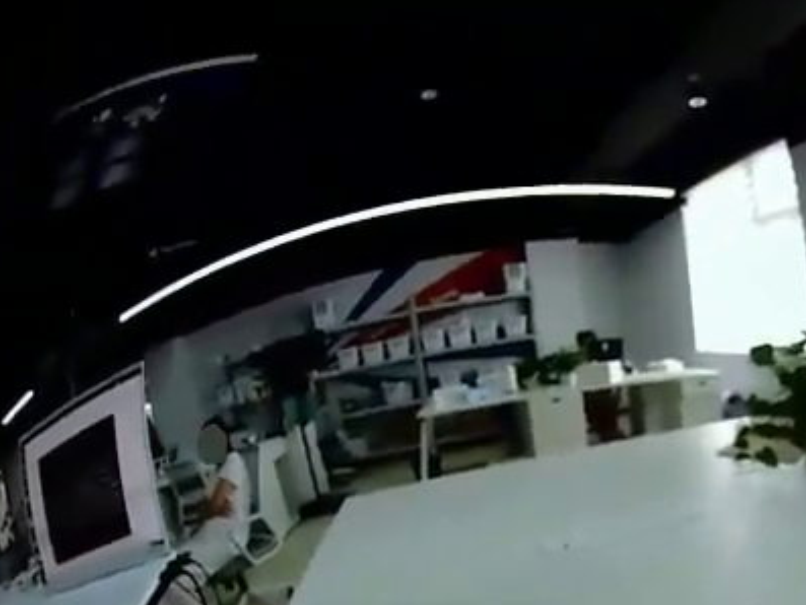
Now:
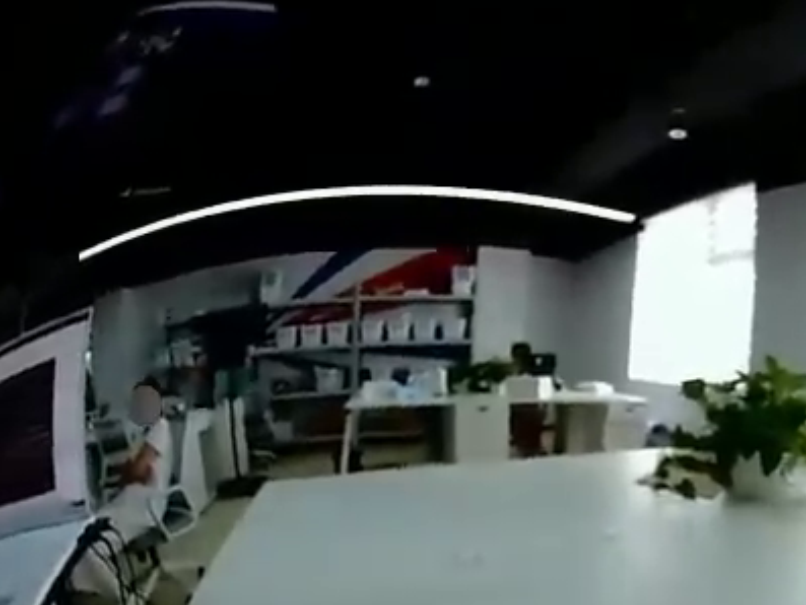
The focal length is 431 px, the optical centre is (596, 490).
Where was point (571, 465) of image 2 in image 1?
[647, 446]
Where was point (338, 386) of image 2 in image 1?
[407, 398]
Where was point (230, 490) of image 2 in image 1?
[313, 510]
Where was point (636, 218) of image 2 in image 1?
[676, 192]
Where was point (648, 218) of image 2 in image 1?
[688, 190]
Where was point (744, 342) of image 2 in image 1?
[805, 300]
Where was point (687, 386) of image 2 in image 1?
[755, 353]
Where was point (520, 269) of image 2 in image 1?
[571, 258]
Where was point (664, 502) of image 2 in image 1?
[747, 472]
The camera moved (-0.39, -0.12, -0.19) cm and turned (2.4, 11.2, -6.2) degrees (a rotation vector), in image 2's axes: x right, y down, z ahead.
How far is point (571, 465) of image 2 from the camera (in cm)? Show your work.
Same point in image 1: (647, 446)
Lens distortion: small
Without the rotation = (647, 446) rotated by (-2.4, -11.2, 6.2) degrees = (566, 466)
Shift in x = 566 - 571 = -5 px, too small to triangulate
Estimated depth ≈ 123.5 cm
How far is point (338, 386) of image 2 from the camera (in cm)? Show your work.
Same point in image 1: (407, 398)
Lens distortion: too large to triangulate
Estimated depth ≈ 431.2 cm
